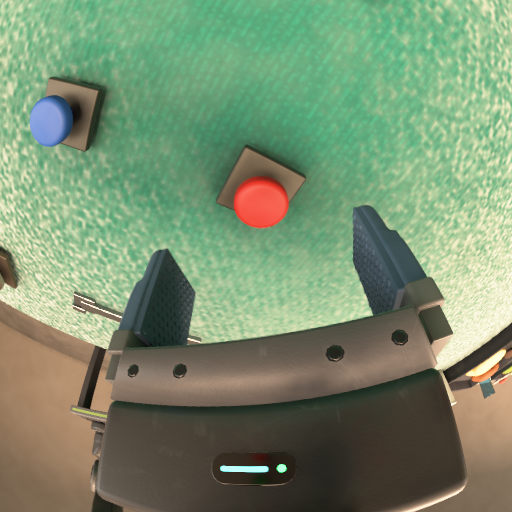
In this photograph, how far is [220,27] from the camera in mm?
109

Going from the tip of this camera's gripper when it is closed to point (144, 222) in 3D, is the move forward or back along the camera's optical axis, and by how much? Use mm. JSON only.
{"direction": "forward", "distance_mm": 76}

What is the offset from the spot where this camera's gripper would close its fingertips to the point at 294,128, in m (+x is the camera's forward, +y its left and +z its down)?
(0.027, -0.022, -0.088)

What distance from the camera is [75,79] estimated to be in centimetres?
11.7

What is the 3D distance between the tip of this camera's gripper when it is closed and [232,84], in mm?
113

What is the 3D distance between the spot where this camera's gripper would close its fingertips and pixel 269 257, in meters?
0.108

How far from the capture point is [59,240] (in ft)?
0.708

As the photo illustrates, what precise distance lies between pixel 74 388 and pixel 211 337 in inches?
123.81

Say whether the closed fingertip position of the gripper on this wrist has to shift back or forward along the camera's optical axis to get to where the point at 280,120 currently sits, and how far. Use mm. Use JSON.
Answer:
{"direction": "forward", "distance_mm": 23}

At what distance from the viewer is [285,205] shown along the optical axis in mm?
158

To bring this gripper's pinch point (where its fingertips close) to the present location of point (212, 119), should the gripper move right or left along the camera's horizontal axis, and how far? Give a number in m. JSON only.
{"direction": "left", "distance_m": 0.034}

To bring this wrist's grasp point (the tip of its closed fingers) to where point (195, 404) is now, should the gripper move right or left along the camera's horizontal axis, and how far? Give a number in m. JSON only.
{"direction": "left", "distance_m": 0.020}

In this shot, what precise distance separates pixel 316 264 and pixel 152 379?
0.675 ft

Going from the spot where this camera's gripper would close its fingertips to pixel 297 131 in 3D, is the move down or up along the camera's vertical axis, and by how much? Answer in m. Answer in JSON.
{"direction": "up", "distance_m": 0.087}

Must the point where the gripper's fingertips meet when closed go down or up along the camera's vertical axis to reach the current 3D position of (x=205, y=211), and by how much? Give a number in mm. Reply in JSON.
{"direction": "up", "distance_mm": 36}

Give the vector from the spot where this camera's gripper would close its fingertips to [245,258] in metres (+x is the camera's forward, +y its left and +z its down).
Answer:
(0.108, 0.014, 0.003)

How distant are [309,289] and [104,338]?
34.3 centimetres

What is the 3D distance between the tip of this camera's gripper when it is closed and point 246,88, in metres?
0.110

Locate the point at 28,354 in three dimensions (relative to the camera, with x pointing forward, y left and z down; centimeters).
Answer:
(202.5, 282.6, 122.4)

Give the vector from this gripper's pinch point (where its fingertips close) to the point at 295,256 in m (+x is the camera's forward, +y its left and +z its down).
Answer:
(0.107, -0.033, 0.001)
